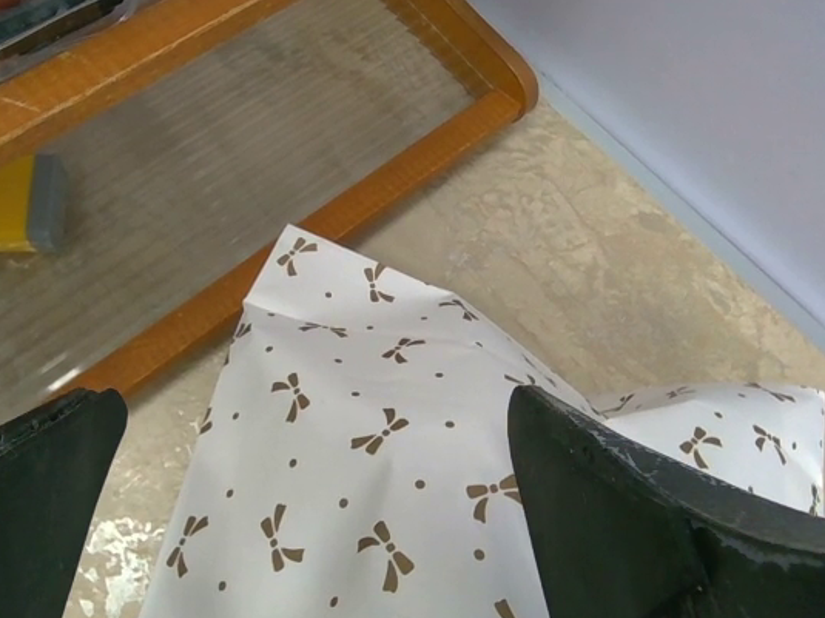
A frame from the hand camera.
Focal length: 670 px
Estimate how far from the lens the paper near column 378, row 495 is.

19.5 centimeters.

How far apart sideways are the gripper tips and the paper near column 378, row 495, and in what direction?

1.8 centimeters to the right.

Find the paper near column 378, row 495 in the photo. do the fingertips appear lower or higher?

Higher.

